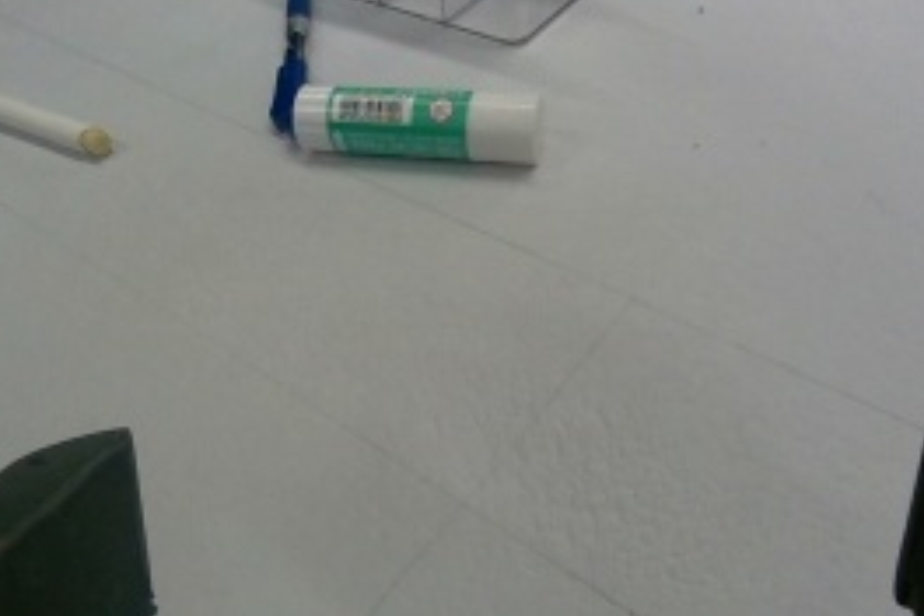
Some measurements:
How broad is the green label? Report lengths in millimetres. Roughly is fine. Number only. 24
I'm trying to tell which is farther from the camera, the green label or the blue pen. blue pen
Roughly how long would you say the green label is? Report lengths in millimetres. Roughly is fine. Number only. 54
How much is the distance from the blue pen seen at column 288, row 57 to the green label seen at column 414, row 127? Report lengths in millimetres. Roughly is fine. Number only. 98
